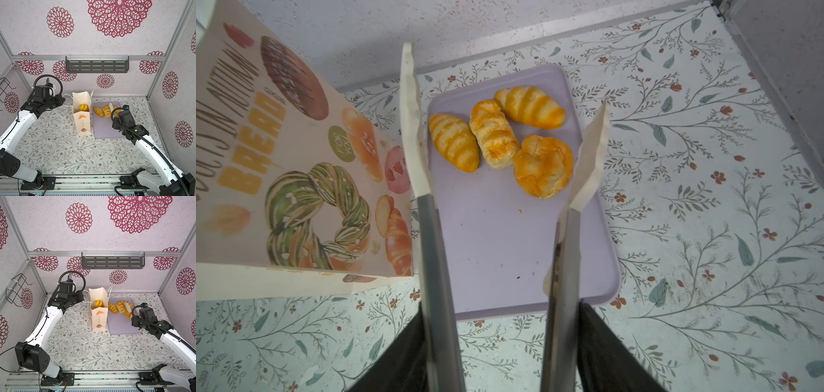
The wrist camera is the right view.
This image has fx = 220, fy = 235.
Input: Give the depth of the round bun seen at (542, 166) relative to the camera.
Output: About 300 mm from the camera.
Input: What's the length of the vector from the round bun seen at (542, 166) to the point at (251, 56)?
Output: They're about 290 mm apart.
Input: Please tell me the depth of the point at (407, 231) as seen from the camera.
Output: It's about 355 mm away.
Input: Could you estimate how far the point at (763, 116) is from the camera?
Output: It's about 310 mm away.
